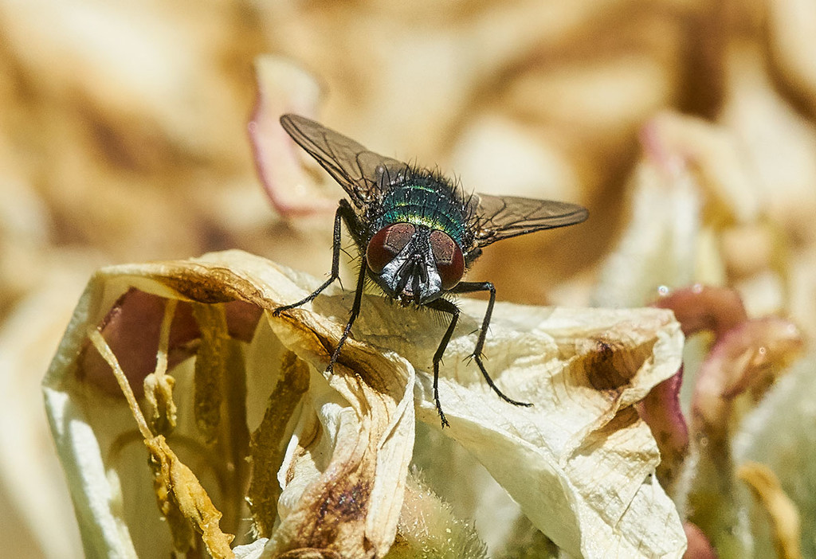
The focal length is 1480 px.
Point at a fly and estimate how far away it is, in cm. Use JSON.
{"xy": [417, 232], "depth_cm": 4.3}
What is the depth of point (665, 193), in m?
0.06
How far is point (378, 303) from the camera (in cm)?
4.2
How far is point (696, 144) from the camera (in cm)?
5.9
